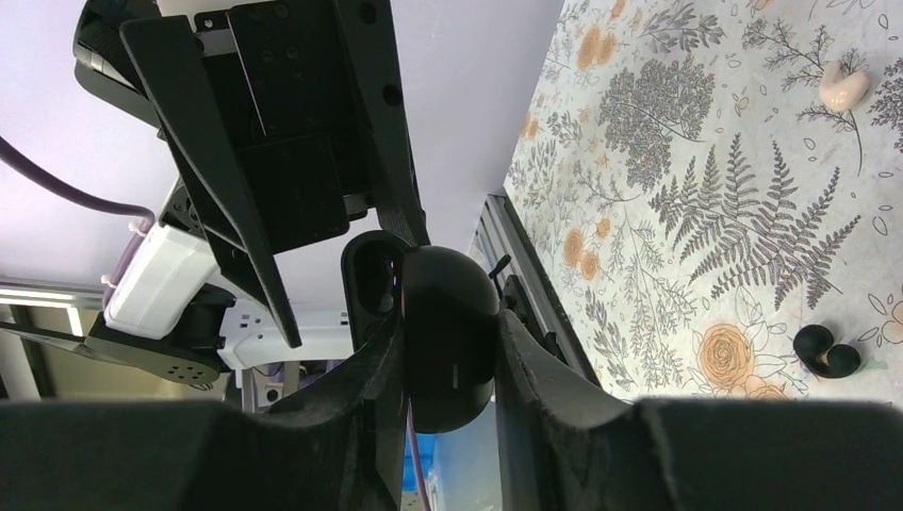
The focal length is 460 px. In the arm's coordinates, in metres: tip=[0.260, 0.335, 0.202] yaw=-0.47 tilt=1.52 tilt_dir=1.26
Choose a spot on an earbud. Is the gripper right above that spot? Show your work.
Earbud: at (832, 361)
Spot straight below the gripper: (453, 317)
Offset right in the image ≈ -0.017 m, ignoring height (the point only appears right of the landing spot because of the viewpoint)
Offset up in the image ≈ 0.007 m, ignoring height (the point only appears below the landing spot because of the viewpoint)
Image right, in the arm's axes = (cos(yaw), sin(yaw)) = (cos(-0.47), sin(-0.47)) = (0.892, -0.453)
Image up, in the arm's axes = (-sin(yaw), cos(yaw)) = (0.453, 0.892)
Move = offset right × image right + offset up × image up = -0.017 × (0.892, -0.453) + 0.007 × (0.453, 0.892) = (-0.012, 0.014) m
New position = tip + move = (0.260, 0.335) + (-0.012, 0.014) = (0.248, 0.349) m
Distance to move = √((-0.012)² + 0.014²) = 0.018 m
Lined up (within 0.02 m)? 0.018 < 0.02, so yes
